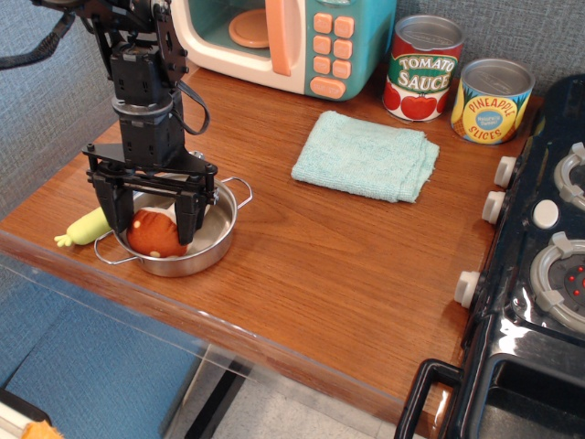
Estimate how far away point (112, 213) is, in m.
0.424
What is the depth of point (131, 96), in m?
0.365
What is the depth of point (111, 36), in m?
0.364
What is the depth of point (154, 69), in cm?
35.5
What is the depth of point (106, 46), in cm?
35.7
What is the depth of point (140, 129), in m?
0.378
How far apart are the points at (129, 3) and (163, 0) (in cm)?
3.7
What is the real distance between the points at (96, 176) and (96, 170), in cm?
0.7
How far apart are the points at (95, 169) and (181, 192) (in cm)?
7.5
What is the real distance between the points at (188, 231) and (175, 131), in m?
0.075
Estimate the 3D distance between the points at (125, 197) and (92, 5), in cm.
17.8
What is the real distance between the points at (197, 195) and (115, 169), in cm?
7.1
